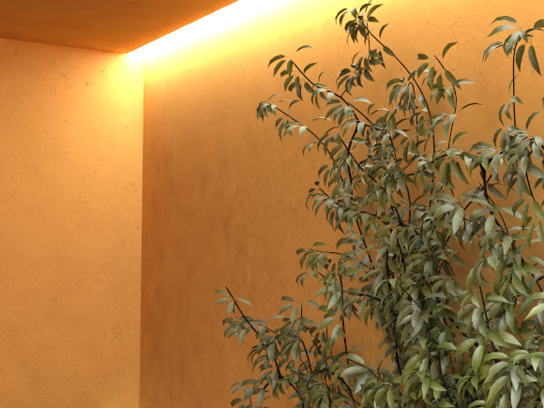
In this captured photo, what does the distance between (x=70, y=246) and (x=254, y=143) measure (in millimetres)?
2006

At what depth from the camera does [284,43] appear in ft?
14.1

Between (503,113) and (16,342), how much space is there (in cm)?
408

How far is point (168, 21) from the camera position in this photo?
16.6 feet

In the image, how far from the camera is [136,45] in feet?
19.2

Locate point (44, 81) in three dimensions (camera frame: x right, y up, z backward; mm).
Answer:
(-1547, 837, -5891)

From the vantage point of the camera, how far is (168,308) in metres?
5.70

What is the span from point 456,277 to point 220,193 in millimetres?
2174

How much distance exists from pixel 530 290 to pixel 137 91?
4253 millimetres

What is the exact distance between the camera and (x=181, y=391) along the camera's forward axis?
5.46 metres

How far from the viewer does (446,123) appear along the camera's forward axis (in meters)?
2.64

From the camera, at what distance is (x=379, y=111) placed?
3533 millimetres

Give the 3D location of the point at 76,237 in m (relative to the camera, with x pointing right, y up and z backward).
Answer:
(-1.37, -0.24, -5.99)

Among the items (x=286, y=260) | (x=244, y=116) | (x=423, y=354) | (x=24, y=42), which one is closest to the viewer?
(x=423, y=354)

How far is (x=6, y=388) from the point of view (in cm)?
576

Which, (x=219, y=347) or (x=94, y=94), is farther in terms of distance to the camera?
(x=94, y=94)

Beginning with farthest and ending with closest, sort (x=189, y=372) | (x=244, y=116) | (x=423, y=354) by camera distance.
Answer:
(x=189, y=372), (x=244, y=116), (x=423, y=354)

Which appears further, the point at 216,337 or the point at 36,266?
the point at 36,266

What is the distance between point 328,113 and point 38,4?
2174 millimetres

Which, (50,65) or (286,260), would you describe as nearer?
(286,260)

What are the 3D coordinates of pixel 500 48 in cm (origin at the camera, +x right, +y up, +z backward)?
(80, 55, -288)

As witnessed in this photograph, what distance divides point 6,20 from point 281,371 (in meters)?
2.72

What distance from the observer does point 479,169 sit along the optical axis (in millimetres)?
2961
